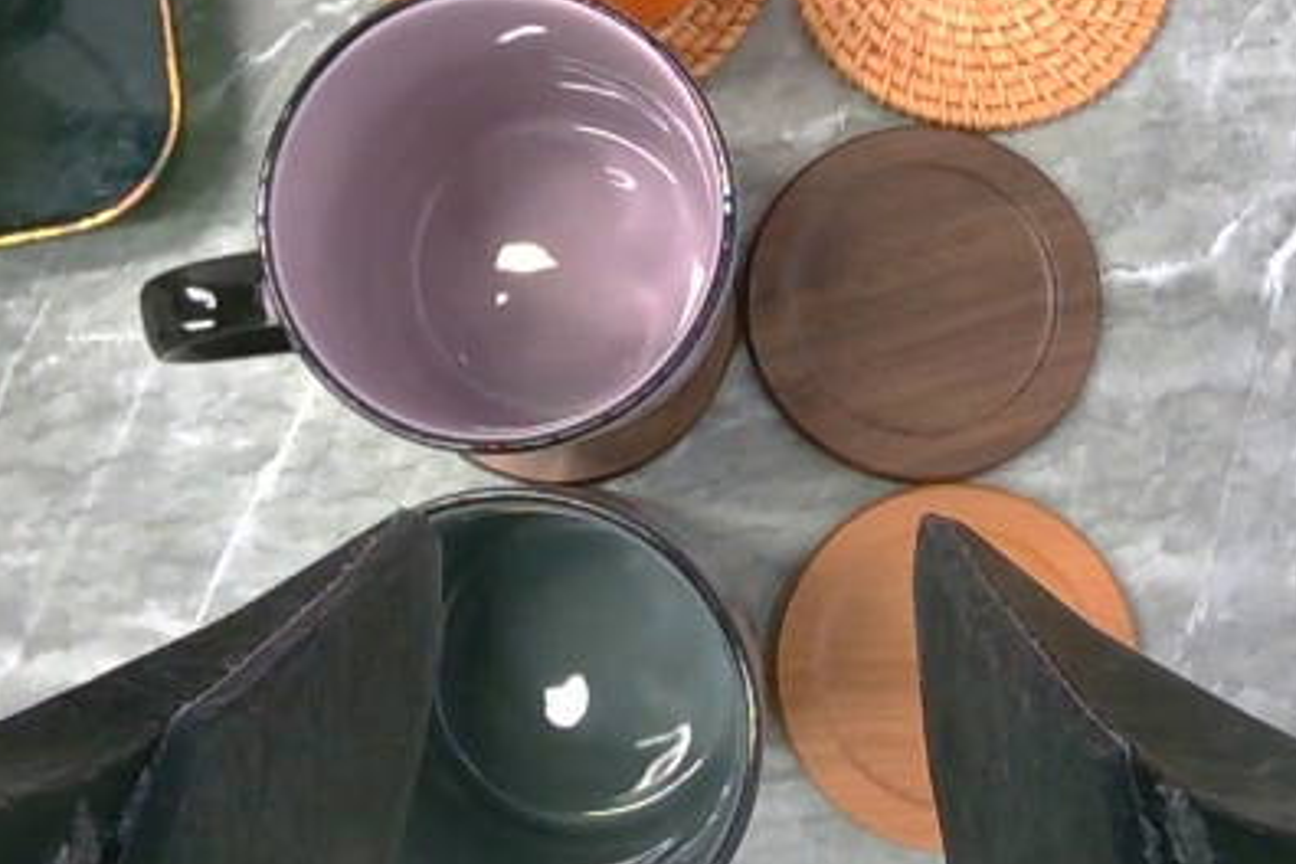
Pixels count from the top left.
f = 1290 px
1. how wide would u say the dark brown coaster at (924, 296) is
0.087 m.
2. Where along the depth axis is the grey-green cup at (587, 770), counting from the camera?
0.312 m.
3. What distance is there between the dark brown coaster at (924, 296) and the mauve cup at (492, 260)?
0.108 m.
